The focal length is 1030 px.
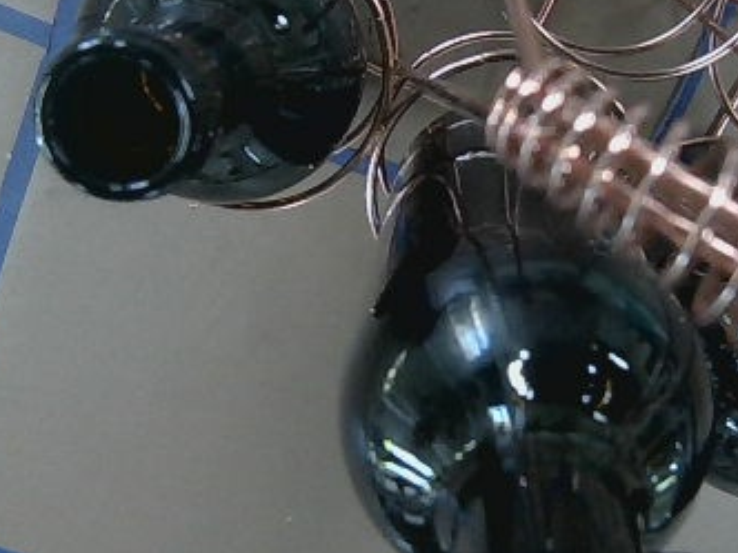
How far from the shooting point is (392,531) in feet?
0.59

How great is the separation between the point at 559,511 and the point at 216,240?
321 mm

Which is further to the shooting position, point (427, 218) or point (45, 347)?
point (45, 347)

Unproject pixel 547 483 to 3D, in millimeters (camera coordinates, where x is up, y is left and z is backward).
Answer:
(-29, -25, -146)

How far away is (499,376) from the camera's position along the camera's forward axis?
0.542ft

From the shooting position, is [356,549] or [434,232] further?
[356,549]

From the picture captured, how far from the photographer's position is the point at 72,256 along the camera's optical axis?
0.45 m

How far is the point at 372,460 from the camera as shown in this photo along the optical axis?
0.18m

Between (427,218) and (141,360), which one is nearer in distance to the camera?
(427,218)

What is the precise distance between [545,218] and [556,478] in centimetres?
6.5

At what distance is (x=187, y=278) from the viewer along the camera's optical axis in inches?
17.71

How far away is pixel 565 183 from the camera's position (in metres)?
0.11

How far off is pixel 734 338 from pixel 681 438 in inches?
2.72

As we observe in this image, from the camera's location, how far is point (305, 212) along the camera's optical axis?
1.431ft

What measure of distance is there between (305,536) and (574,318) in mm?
346

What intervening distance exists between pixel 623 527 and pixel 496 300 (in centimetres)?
4.7

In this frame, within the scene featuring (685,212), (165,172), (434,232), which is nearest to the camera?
(685,212)

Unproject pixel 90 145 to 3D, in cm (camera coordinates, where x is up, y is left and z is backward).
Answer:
(2.1, 4.4, -16.9)

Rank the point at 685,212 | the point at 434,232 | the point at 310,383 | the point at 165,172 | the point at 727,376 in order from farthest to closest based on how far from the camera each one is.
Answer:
the point at 310,383
the point at 727,376
the point at 434,232
the point at 165,172
the point at 685,212

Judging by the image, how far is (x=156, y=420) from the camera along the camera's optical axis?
47.4 cm

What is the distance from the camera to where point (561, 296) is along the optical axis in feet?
0.57

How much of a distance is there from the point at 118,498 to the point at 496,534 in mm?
379

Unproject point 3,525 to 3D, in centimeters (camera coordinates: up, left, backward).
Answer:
(-11.4, 16.6, -49.6)
